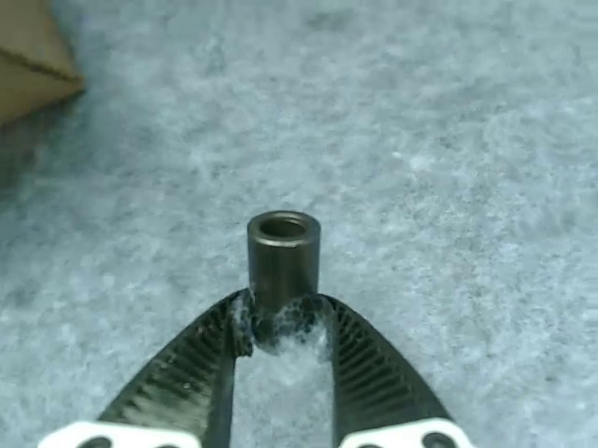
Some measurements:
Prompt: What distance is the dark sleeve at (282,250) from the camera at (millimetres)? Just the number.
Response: 98

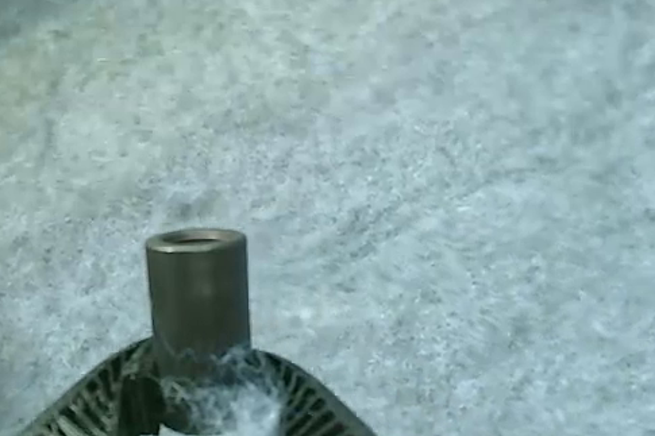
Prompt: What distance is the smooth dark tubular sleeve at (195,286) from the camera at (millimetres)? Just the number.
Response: 101

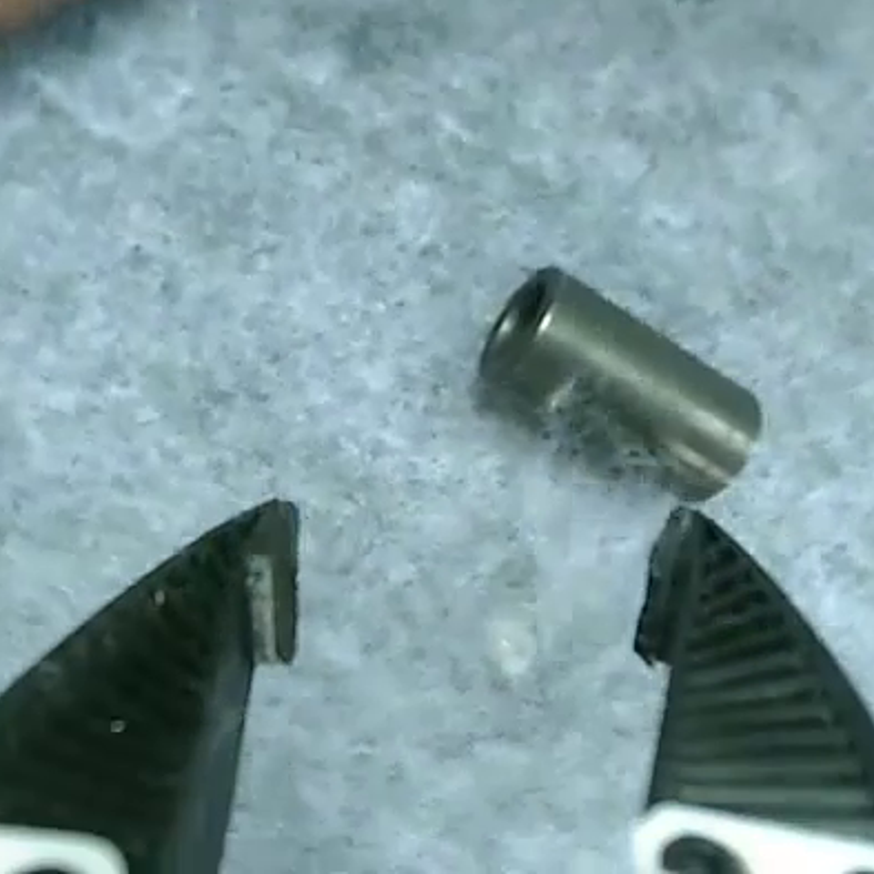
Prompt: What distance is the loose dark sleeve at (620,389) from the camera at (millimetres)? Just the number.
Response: 130

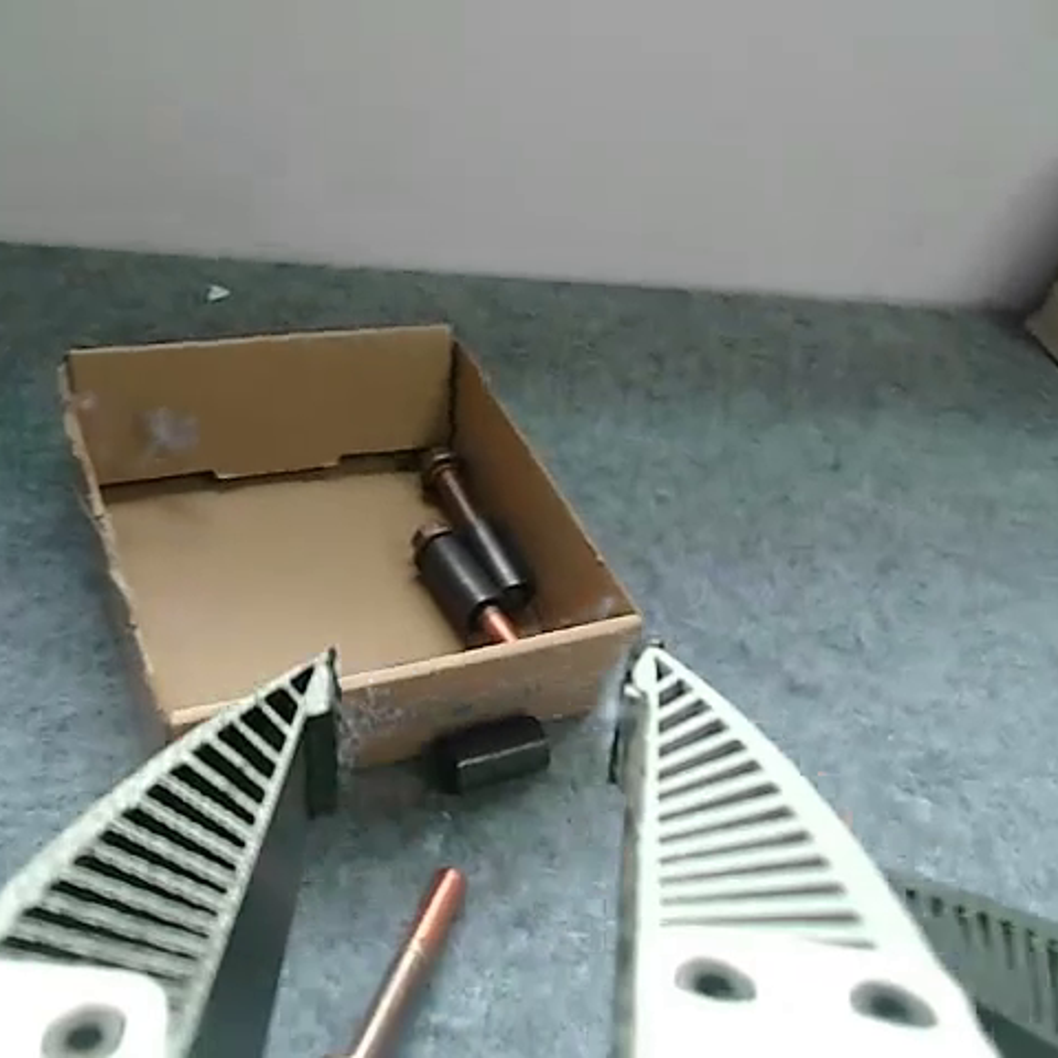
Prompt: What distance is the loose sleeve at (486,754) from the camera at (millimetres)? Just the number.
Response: 309

